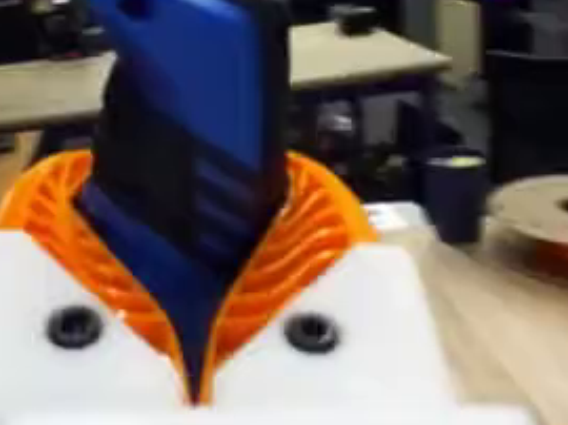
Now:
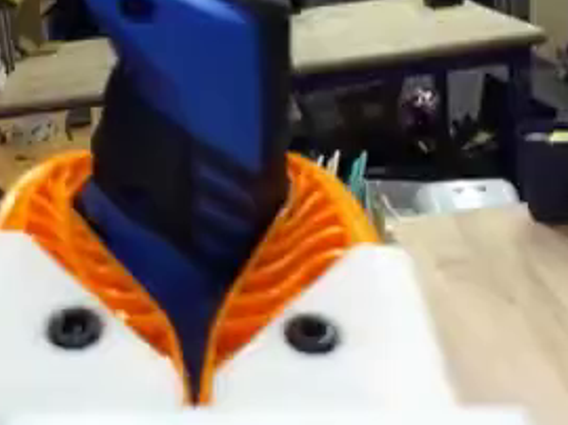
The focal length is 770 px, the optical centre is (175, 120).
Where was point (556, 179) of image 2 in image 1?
[458, 202]
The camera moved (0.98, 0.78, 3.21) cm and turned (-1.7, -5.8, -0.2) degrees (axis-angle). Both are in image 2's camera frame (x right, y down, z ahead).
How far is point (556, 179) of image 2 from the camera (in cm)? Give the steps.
Same point in image 1: (458, 202)
Lens distortion: small
Corrected for the turn = (458, 202) rotated by (1.7, 5.8, 0.2) degrees = (549, 183)
Disparity in x = 549 - 556 = -7 px, too small to triangulate
Estimated depth ≈ 85.4 cm
